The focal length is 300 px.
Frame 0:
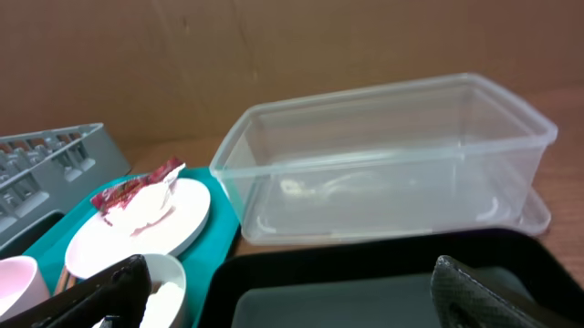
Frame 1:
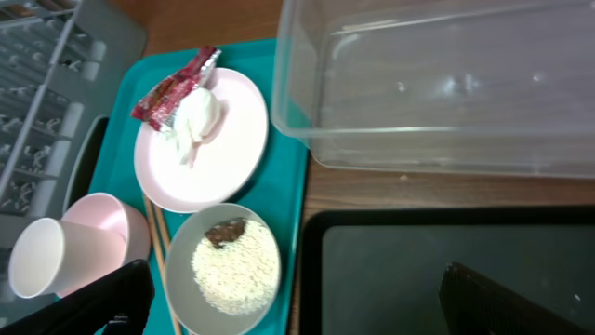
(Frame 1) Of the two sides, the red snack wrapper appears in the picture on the left.
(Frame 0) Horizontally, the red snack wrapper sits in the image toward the left.
